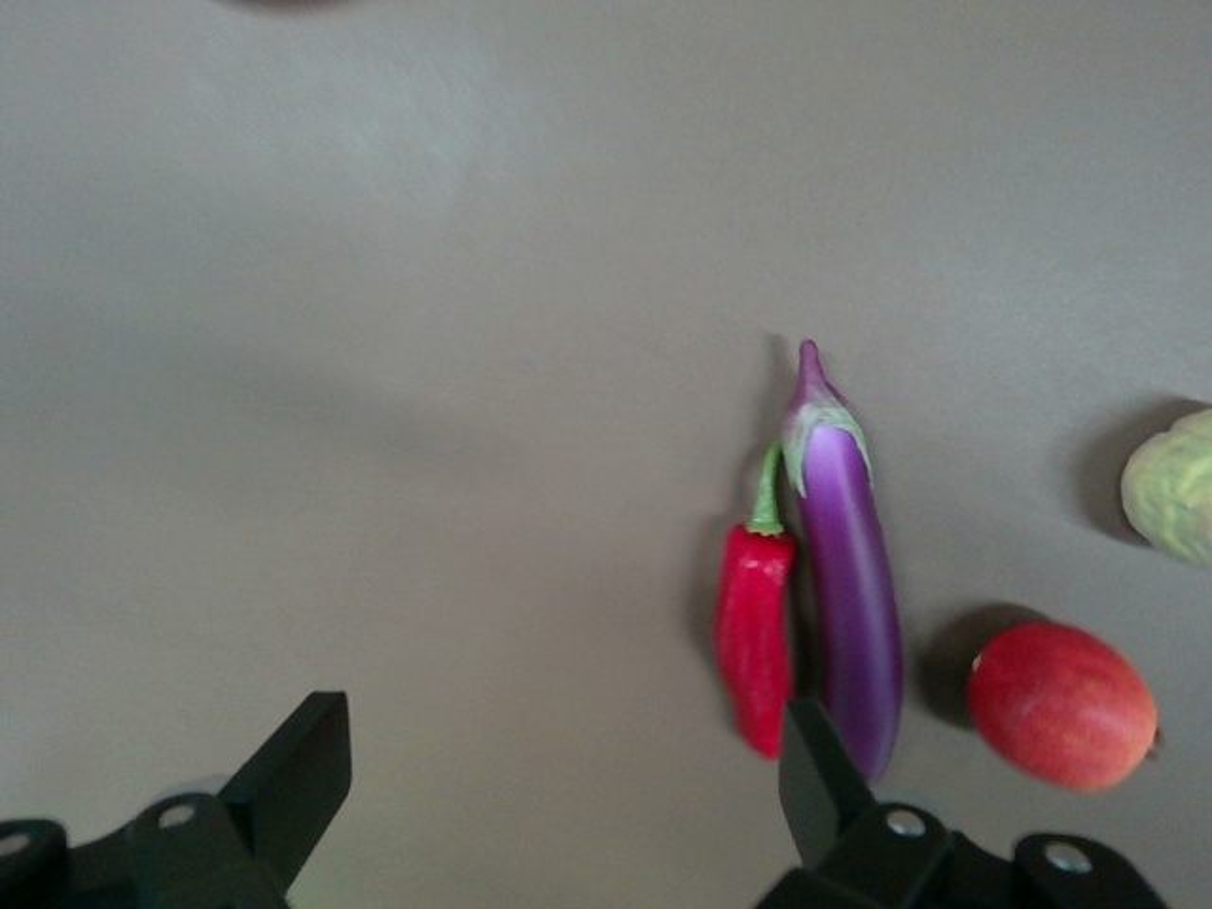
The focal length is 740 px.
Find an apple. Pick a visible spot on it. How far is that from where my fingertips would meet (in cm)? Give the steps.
Where the fingertips would meet: at (566, 740), depth ≈ 16.4 cm
Apple: at (1061, 705), depth ≈ 33.2 cm
Ahead = object depth − fingertip depth = 33.2 − 16.4 = 16.8 cm
Right of the fingertips ≈ 21.6 cm
Down from the fingertips ≈ 4.9 cm
Straight-line distance = √(ahead² + right² + down²) = √(16.8² + 21.6² + 4.9²) = 27.8 cm
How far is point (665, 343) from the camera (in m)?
0.372
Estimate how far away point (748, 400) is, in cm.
37.5
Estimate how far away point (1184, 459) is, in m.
0.333
